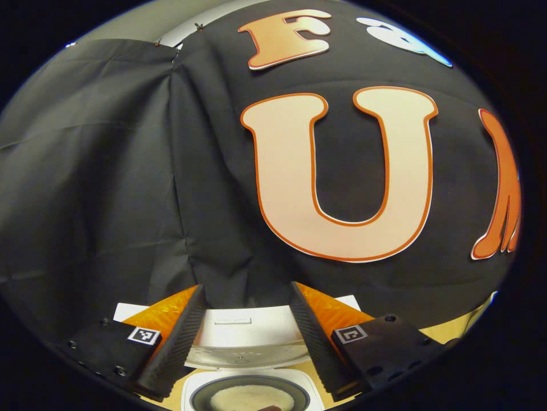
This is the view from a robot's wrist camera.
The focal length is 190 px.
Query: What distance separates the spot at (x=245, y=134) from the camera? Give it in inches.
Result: 14 in.
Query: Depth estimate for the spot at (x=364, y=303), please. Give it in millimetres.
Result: 287 mm.
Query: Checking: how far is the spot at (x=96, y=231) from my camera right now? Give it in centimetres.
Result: 29 cm.
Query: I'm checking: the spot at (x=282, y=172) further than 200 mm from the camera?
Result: Yes.
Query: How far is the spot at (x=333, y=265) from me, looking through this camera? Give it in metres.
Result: 0.30 m.
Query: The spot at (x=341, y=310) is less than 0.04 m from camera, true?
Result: No.
